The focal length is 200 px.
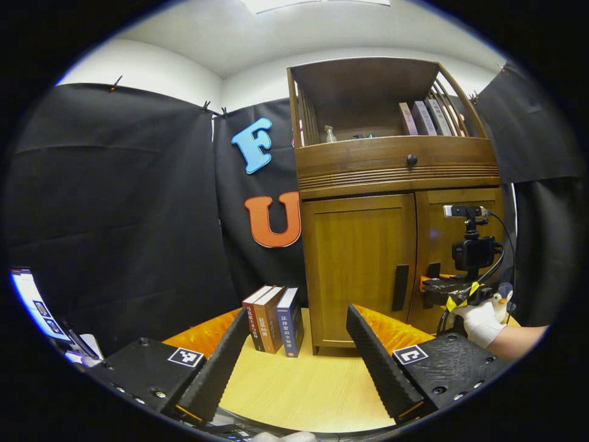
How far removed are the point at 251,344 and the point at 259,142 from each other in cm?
109.9

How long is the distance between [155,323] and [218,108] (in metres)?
1.436

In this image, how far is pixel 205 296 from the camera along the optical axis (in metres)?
0.865

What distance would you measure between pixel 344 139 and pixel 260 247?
28.66 inches

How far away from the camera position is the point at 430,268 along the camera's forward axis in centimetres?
37.7

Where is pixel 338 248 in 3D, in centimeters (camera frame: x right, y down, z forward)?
(10.4, 7.5, 45.3)

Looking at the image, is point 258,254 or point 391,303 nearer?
point 391,303

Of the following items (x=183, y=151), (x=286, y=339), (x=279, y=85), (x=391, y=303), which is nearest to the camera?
(x=391, y=303)

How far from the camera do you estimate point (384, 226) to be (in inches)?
16.30

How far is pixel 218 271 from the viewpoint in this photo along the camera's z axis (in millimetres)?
970

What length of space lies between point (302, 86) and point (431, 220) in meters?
0.674

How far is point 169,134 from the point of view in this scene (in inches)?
29.15

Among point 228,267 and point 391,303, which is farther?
point 228,267

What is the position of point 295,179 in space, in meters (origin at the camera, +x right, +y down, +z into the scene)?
(0.004, -0.233, 0.954)

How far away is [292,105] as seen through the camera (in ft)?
1.569

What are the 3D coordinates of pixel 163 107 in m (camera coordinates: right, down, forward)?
(-0.674, -0.656, 0.669)

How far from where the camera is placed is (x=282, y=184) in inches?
38.35

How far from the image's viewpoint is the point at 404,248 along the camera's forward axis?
0.401m

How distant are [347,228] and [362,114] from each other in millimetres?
640

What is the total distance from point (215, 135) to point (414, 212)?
1.145 metres

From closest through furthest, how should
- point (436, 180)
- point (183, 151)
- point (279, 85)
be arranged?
point (436, 180) < point (183, 151) < point (279, 85)

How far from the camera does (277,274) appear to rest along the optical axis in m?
1.010

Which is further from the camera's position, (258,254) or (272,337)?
(258,254)
